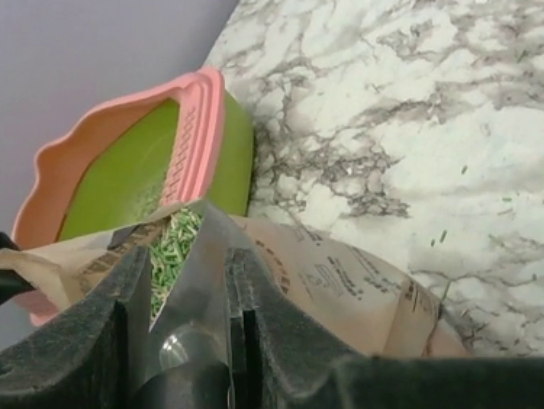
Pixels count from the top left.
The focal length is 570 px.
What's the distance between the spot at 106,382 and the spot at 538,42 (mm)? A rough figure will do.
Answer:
431
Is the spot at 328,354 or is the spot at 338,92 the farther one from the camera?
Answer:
spot at 338,92
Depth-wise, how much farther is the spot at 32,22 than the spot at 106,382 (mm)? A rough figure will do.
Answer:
713
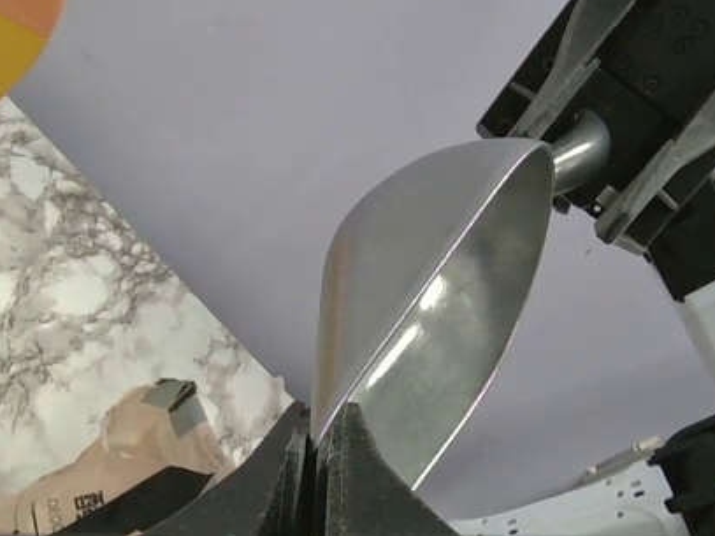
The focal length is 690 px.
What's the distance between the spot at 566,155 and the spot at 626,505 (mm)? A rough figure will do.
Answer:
355
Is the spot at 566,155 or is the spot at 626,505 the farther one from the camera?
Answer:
spot at 626,505
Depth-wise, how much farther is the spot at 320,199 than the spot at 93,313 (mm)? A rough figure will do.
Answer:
150
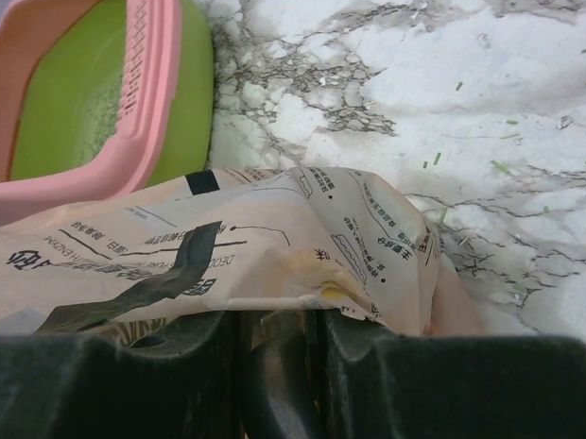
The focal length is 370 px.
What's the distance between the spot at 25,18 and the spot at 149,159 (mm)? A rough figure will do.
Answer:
310
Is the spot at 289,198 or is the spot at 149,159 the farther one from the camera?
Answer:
spot at 149,159
